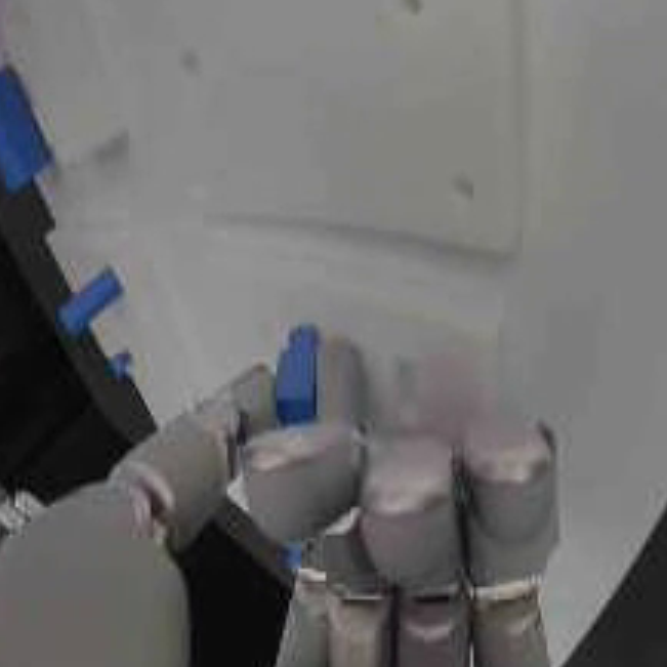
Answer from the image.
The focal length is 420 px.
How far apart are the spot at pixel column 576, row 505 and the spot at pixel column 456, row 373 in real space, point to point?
2.1 inches.
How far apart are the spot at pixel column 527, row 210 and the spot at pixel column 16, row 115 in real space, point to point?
10.3 inches.
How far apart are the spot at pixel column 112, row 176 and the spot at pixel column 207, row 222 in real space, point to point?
2.9 inches.
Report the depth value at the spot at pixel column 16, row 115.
7.8 inches.
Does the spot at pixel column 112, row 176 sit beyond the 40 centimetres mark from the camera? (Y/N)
N.
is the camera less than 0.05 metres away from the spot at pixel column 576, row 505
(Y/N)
N.
